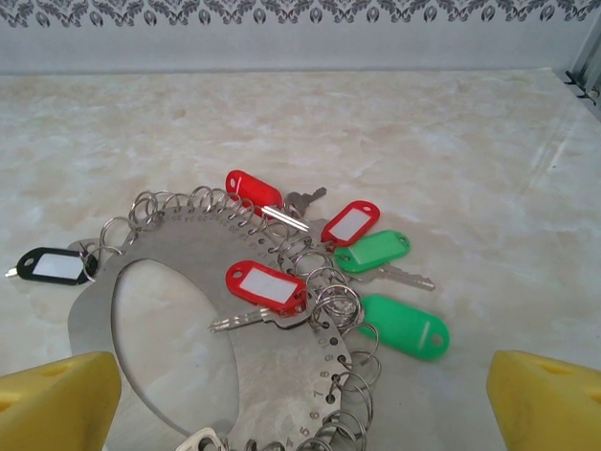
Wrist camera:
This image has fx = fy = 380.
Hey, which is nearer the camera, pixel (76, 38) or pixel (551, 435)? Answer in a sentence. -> Pixel (551, 435) sits closer.
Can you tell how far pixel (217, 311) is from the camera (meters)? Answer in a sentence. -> It's 0.204 meters away.
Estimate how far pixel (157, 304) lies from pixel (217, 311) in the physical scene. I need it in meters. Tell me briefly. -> Somewhere around 0.035 meters.
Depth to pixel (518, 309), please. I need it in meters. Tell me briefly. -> Looks like 0.199 meters.
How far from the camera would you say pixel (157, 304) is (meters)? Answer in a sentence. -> It's roughly 0.208 meters from the lens.
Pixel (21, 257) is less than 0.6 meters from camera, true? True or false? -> true
